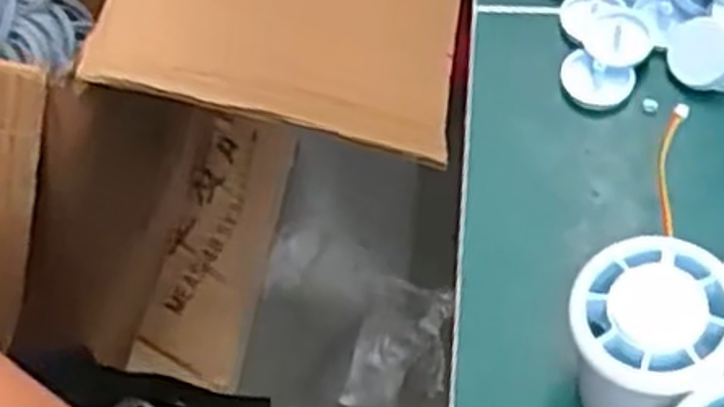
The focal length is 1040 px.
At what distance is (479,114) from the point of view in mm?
453

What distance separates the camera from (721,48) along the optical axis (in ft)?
1.423

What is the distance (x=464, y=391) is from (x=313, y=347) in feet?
2.631

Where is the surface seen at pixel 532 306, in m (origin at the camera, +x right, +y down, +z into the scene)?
(0.067, 0.040, 0.404)

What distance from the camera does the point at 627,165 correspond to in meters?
0.429

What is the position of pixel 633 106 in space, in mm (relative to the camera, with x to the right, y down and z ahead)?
(117, -42, 440)

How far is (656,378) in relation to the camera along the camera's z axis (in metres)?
0.317

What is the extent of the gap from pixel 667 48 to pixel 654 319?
16.7cm

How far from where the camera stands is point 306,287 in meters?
1.219

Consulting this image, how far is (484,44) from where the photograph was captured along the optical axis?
0.473 m

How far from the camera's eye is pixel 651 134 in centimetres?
43.8

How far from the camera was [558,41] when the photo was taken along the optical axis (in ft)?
1.504

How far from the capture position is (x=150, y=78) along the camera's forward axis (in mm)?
503

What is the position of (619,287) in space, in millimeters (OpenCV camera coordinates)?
(85, 28, 337)
